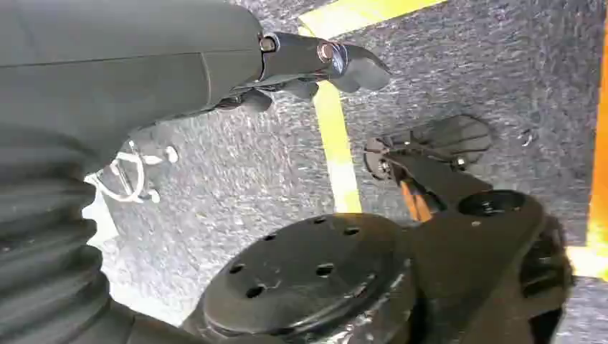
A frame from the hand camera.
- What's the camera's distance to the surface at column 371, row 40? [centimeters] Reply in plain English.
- Relative to the camera, the surface at column 371, row 40 sits at a depth of 39 cm.
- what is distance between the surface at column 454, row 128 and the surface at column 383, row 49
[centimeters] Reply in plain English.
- The distance separating the surface at column 454, row 128 and the surface at column 383, row 49 is roughly 13 cm.
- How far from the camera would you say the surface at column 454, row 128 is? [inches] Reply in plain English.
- The surface at column 454, row 128 appears at a camera distance of 14 in.
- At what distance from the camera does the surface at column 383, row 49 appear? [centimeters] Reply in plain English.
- The range from the camera to the surface at column 383, row 49 is 38 cm.
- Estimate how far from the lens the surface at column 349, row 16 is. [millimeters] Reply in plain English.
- In this image, the depth of the surface at column 349, row 16 is roughly 390 mm.
